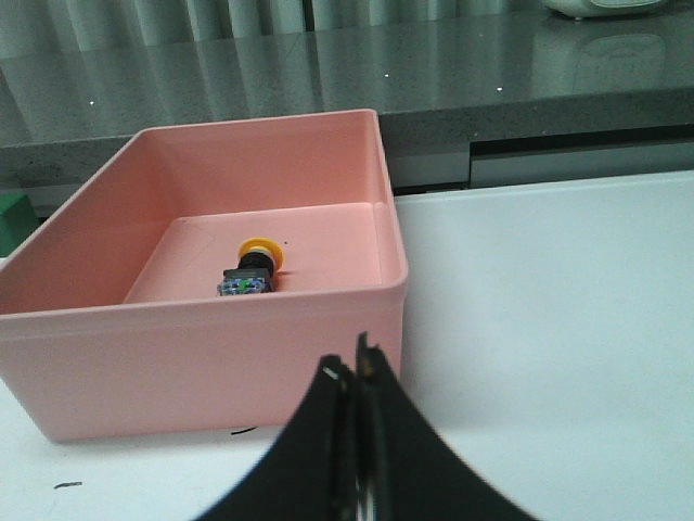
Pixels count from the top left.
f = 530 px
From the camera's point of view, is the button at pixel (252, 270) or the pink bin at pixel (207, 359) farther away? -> the button
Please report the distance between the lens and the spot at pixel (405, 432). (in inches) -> about 3.2 inches
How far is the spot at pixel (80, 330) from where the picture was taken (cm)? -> about 27.7 centimeters
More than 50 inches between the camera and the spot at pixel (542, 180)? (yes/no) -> no
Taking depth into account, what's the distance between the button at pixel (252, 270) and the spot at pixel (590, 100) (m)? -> about 0.376 meters
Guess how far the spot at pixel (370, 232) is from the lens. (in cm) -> about 51.7 centimeters
